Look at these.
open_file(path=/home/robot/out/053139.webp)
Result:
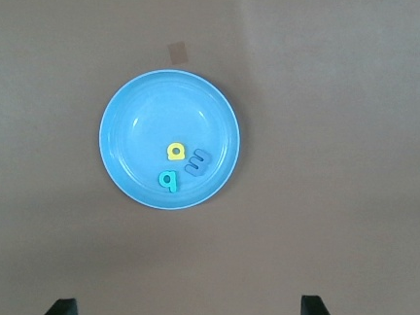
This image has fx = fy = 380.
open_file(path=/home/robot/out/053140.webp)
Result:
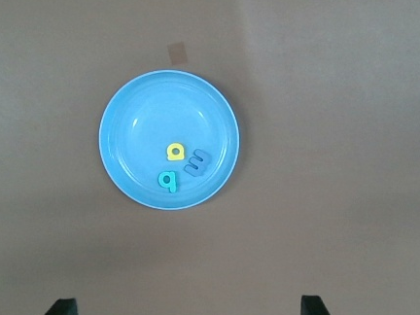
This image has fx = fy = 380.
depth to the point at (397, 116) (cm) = 54.9
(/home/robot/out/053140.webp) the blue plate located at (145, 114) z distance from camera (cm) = 54.7
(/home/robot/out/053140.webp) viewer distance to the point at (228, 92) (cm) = 54.8
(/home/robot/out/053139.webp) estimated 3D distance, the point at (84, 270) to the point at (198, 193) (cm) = 21.9
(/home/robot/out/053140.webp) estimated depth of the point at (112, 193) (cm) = 56.8
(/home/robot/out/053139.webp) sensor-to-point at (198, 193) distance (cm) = 55.0
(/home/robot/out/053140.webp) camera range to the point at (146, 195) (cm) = 55.4
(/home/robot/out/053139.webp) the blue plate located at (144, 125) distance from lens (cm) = 54.8
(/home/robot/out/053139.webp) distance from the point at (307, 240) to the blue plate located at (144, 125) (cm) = 30.1
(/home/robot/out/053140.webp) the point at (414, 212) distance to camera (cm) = 56.6
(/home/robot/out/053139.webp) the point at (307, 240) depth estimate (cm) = 57.3
